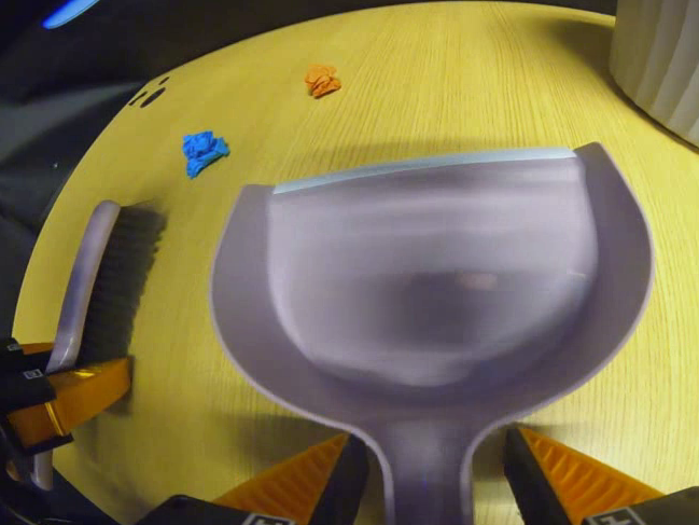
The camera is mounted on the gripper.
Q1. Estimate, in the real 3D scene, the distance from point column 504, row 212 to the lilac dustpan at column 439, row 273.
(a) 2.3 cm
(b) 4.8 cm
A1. (b)

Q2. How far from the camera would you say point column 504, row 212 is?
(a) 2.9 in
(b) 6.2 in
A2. (b)

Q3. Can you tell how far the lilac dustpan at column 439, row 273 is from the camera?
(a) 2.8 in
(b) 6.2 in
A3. (b)

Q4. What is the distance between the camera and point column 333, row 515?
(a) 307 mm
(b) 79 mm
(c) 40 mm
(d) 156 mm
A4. (b)

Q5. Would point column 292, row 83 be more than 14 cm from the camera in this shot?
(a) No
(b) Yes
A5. (b)

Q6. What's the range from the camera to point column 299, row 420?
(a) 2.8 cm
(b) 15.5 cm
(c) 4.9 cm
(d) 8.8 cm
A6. (b)

